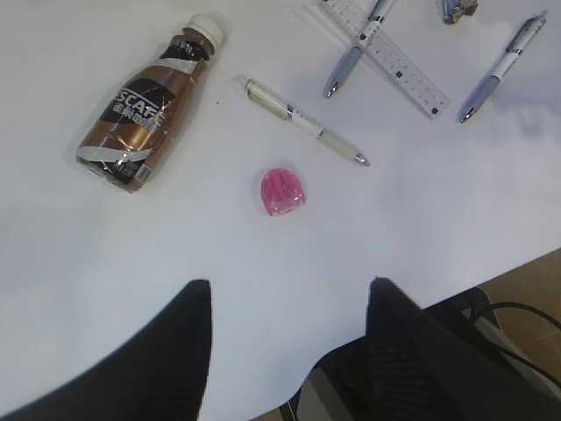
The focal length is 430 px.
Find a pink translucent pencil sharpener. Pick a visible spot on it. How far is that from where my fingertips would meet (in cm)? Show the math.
Where the fingertips would meet: pixel (289, 309), depth ≈ 12.0 cm
Pink translucent pencil sharpener: pixel (285, 189), depth ≈ 38.8 cm
Forward = object depth - fingertip depth = 38.8 - 12.0 = 26.8 cm
Right of the fingertips ≈ 0.1 cm
Down from the fingertips ≈ -3.7 cm
Straight-line distance = sqrt(forward^2 + right^2 + down^2) = sqrt(26.8^2 + 0.1^2 + (-3.7)^2) = 27.1 cm
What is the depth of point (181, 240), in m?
0.393
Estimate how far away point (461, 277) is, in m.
0.406
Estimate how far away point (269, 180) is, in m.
0.389
